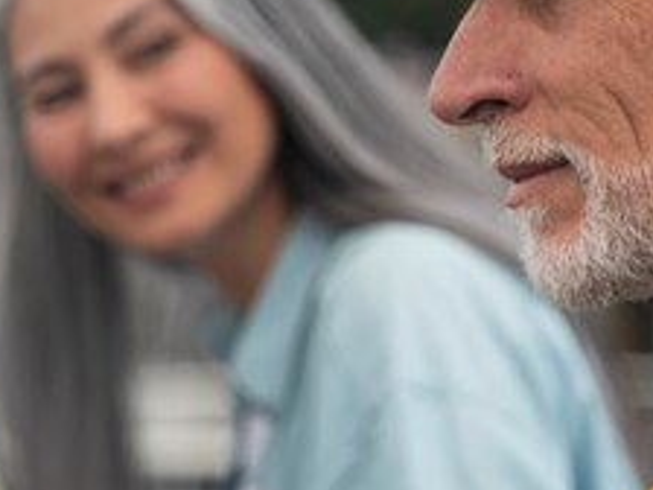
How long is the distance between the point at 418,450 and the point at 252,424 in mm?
532

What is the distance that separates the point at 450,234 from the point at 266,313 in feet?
0.75

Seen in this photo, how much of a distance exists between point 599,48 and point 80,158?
1370mm

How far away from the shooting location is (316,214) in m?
2.82

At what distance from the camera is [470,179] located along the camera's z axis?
2.88m

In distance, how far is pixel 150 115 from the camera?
2873mm

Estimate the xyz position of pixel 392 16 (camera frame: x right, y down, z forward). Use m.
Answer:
(0.17, -0.58, 6.13)

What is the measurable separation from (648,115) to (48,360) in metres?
1.68

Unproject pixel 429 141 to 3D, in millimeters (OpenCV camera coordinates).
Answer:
(125, -125, 2895)

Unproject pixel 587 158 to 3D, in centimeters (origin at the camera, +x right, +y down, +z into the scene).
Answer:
(18, -6, 169)

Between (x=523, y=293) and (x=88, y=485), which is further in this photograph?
(x=88, y=485)

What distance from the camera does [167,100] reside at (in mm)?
2871

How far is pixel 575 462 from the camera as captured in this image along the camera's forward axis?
8.54 ft

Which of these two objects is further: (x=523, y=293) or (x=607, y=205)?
(x=523, y=293)

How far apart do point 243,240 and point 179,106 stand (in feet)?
0.58

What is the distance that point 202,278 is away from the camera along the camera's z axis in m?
3.07

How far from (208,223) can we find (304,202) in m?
0.12

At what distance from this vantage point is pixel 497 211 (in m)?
2.83

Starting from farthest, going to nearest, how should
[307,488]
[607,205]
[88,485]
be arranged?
[88,485] > [307,488] > [607,205]

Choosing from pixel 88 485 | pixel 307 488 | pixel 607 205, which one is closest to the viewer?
pixel 607 205

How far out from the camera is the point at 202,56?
9.41 ft

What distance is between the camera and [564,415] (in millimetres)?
2589
